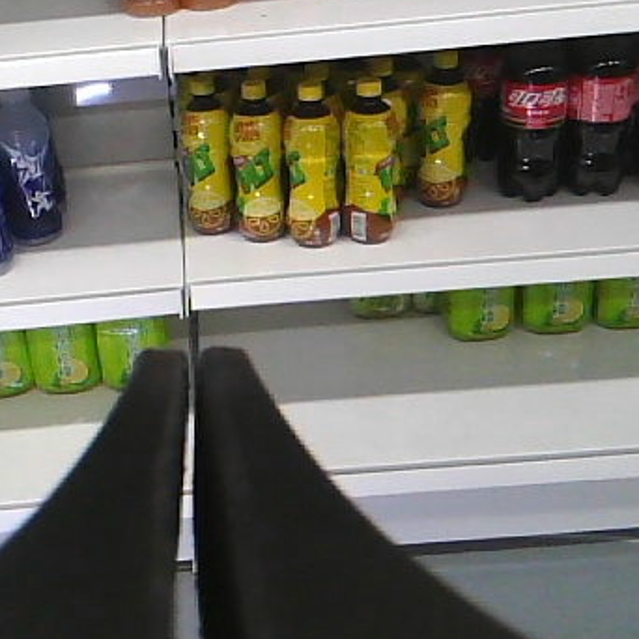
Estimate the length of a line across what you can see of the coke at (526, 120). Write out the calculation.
Actual size: about 7.4 cm
Opposite edges: (502, 119), (563, 122)
Size in the image = sqrt((563 - 502)^2 + (122 - 119)^2) = 61 px
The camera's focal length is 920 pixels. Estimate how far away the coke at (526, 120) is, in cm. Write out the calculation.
Distance = focal length * actual size / size in the image = 920 * 7.4 / 61 = 111.6 cm
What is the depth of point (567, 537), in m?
1.215
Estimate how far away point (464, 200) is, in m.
1.205
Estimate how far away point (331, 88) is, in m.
1.106
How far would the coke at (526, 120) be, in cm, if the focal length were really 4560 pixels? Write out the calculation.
Distance = focal length * actual size / size in the image = 4560 * 7.4 / 61 = 553.2 cm
